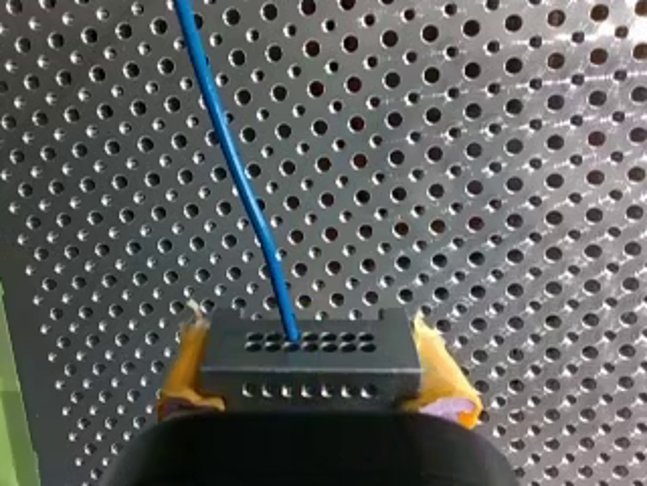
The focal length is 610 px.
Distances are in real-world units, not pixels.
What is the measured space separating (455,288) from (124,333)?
207 mm

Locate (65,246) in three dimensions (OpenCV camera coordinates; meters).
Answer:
(-0.158, 0.002, 0.368)

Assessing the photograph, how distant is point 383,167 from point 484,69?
0.229 feet

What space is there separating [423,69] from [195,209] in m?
0.15

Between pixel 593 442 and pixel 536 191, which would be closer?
pixel 536 191

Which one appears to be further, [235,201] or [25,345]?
[25,345]

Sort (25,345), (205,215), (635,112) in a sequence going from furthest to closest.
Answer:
1. (25,345)
2. (205,215)
3. (635,112)

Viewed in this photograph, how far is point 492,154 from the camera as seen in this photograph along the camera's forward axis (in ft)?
1.07

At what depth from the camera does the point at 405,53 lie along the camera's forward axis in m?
0.32

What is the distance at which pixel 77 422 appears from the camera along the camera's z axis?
0.41m

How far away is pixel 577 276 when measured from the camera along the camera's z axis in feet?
1.12

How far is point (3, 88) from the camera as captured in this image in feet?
1.14

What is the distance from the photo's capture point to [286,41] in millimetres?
321

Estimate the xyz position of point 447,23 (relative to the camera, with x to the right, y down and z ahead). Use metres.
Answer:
(0.062, -0.109, 0.310)

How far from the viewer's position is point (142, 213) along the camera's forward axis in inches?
14.05

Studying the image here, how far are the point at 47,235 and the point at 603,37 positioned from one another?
32.5 cm

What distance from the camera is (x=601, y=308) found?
0.34 metres
